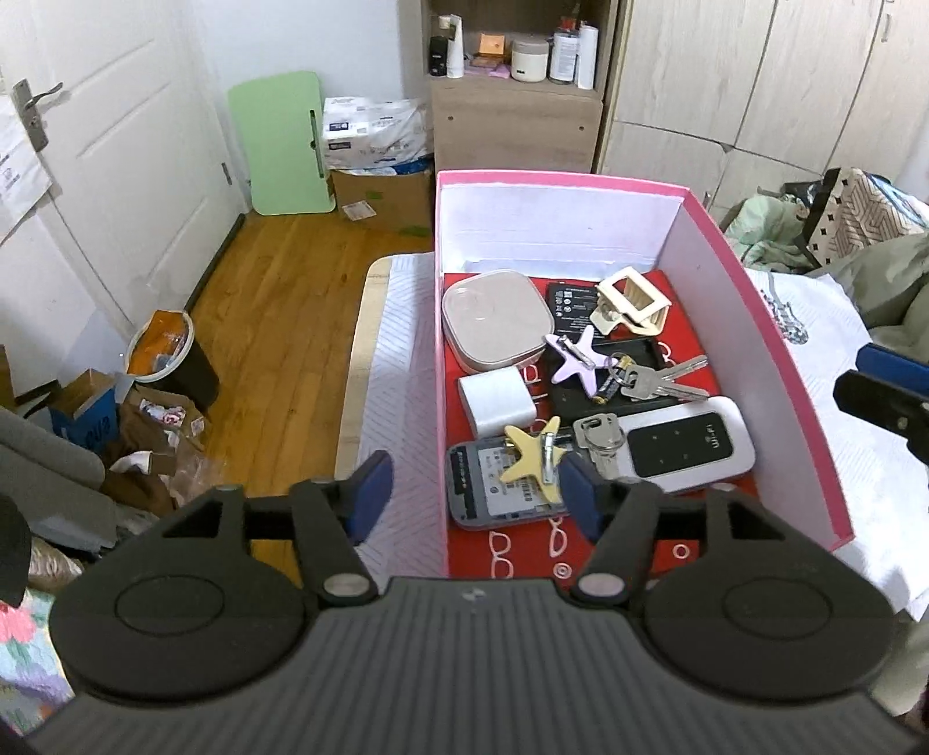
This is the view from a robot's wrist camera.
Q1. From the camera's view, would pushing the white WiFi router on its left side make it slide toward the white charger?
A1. no

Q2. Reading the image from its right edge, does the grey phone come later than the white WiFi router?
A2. yes

